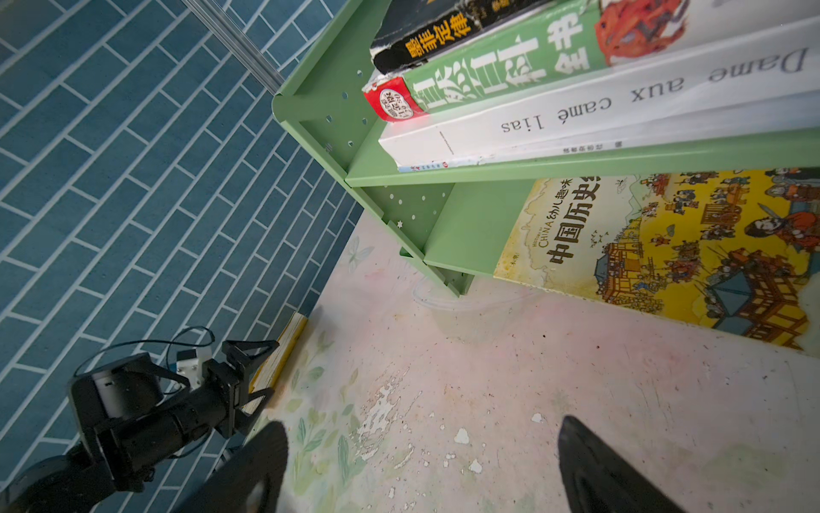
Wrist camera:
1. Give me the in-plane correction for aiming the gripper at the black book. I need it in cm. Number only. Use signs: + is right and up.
+0.6, +12.2
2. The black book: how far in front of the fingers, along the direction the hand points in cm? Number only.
11.0
